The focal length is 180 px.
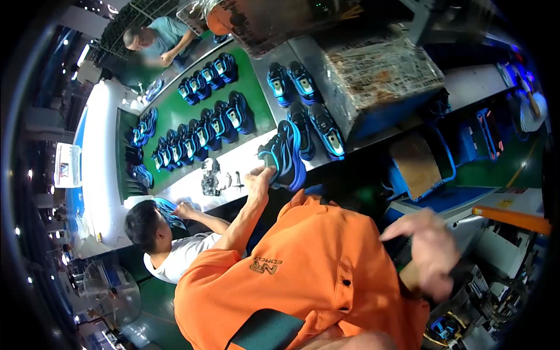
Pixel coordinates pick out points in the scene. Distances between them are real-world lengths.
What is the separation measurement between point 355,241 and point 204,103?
108.2cm

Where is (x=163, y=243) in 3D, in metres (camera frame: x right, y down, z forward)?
(-0.534, 0.298, 0.649)

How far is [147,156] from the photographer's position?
116.9 cm

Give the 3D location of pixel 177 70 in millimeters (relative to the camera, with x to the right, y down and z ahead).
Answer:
(-853, -889, 1105)

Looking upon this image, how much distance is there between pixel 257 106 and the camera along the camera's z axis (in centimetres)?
89.4

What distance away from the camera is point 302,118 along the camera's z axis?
70.5 centimetres

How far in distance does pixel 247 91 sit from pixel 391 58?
78.2 centimetres

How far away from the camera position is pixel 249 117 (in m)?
0.88

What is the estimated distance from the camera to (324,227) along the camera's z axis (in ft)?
1.13

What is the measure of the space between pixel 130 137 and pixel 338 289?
1.69 metres

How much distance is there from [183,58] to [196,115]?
0.69 metres

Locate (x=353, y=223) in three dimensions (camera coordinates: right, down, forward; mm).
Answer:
(163, 101, 370)

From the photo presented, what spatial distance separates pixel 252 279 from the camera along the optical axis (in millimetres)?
202

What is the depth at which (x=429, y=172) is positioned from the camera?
80.2 cm

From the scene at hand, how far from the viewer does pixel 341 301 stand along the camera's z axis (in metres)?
0.17

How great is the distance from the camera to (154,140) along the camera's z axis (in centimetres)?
115.4
